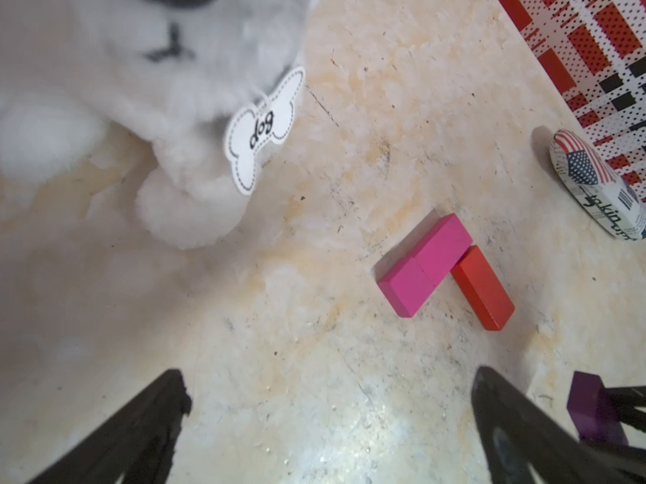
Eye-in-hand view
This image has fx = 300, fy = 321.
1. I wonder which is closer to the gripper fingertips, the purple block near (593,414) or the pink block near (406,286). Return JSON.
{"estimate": "pink block"}
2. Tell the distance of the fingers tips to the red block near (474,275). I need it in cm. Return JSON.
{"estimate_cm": 19.0}
